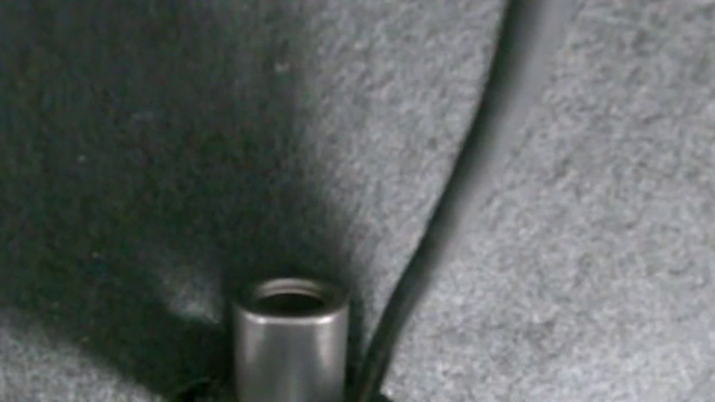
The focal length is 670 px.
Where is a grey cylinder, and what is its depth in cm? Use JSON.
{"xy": [291, 321], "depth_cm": 10.2}
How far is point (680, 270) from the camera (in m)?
0.109
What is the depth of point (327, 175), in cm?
10.5
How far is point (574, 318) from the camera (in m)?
0.113
